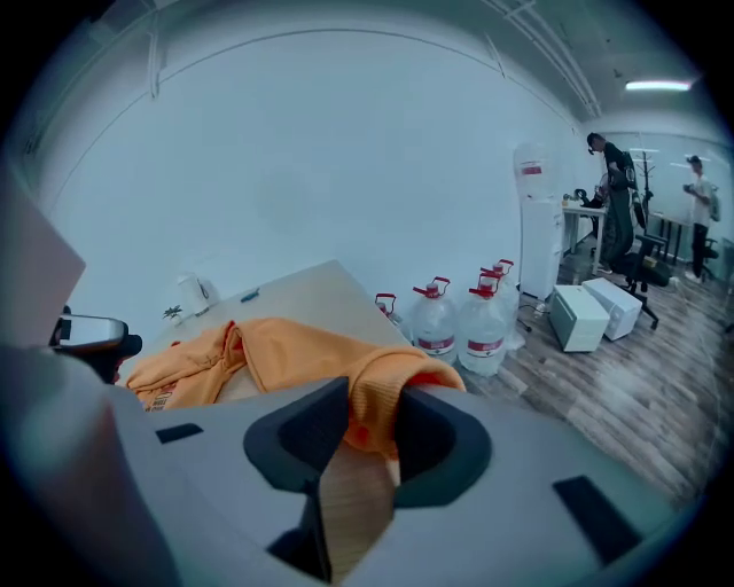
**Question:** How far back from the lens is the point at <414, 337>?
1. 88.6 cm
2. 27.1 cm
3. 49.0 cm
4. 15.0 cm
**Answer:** 1

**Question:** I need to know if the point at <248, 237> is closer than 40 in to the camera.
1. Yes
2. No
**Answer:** 1

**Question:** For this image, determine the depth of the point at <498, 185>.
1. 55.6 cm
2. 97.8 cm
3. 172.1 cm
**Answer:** 2

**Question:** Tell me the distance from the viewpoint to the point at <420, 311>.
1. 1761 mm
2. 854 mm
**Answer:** 2

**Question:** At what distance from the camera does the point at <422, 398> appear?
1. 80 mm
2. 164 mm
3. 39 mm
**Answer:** 1

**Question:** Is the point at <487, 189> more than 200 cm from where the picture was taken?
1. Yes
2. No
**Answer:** 2

